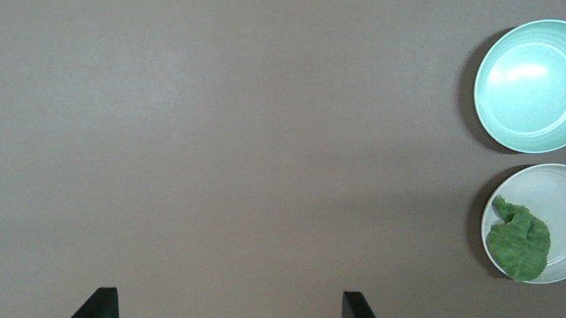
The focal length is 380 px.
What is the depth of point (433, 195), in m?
0.62
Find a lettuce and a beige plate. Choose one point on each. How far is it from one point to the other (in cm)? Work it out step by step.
Lettuce: pixel (519, 240), depth ≈ 60.6 cm
Beige plate: pixel (548, 184), depth ≈ 61.1 cm
Difference across the image ≈ 10.5 cm
Depth difference = 61.1 − 60.6 = 0.5 cm
Straight-line distance = √(difference across the image² + depth difference²) = √(10.5² + 0.5²) = 10.5 cm
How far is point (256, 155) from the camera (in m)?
0.62
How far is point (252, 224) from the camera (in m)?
0.64
